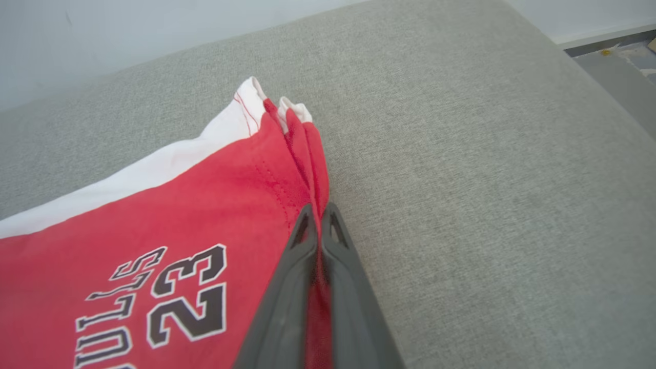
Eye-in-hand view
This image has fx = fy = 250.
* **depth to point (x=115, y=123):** 0.19 m
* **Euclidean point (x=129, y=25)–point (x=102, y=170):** 0.30 m
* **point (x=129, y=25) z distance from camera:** 0.33 m
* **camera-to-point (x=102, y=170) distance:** 0.17 m
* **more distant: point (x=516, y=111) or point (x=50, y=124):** point (x=50, y=124)
